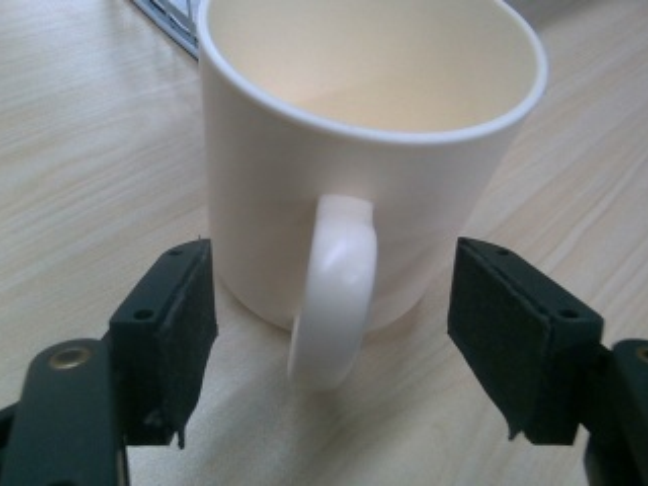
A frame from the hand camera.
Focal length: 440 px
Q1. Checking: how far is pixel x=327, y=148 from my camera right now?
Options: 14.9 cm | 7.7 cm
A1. 7.7 cm

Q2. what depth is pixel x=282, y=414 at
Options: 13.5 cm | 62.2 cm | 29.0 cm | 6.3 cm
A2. 13.5 cm

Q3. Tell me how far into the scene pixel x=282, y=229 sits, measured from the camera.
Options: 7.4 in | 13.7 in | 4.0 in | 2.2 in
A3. 4.0 in

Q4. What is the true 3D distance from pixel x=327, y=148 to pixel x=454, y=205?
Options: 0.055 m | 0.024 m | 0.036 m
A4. 0.036 m

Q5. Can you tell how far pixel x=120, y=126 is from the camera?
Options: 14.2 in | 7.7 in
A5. 7.7 in

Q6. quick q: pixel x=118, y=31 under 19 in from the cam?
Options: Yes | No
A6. Yes

